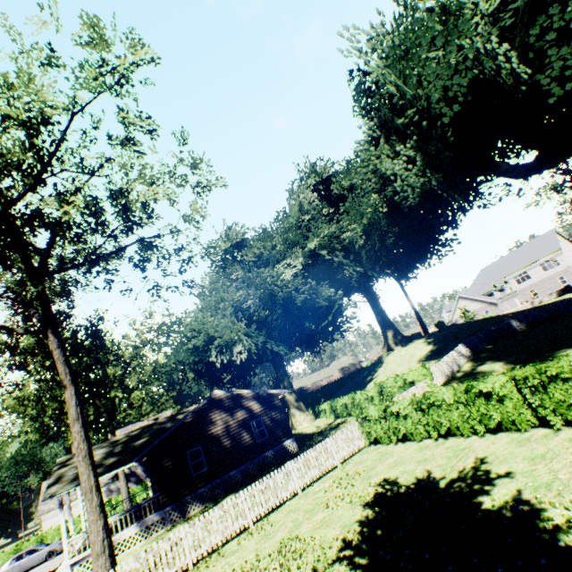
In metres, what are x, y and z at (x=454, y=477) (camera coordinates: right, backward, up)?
(5.09, -8.64, -5.79)

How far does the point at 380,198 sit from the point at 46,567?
43.7m

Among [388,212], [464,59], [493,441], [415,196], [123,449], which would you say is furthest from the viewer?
[388,212]

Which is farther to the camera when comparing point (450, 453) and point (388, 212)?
point (388, 212)

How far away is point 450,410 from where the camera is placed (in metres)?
11.5

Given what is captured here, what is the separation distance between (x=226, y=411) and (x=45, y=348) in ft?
42.6

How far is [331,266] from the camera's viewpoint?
33.4 meters

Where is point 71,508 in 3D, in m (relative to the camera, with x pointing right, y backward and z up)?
(-13.65, -18.16, -14.16)

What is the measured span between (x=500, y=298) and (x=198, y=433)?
58.8 meters

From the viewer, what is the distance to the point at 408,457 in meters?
11.8

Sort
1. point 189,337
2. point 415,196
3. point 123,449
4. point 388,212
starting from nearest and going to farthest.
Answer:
point 415,196 → point 123,449 → point 189,337 → point 388,212

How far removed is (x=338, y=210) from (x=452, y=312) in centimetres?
3861

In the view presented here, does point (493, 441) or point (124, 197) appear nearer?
point (493, 441)

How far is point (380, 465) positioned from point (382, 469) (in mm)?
648

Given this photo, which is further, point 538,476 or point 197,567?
point 197,567

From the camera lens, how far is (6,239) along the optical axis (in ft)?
40.5

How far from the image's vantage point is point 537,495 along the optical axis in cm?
629

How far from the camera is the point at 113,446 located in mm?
21062

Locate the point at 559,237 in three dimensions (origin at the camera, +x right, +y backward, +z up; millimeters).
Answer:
(55344, -57781, 9841)

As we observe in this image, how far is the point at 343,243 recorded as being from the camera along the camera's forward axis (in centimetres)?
3797

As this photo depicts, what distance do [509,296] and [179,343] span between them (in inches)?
2478

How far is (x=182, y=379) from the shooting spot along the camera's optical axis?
129 feet

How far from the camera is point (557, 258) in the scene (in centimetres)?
5372
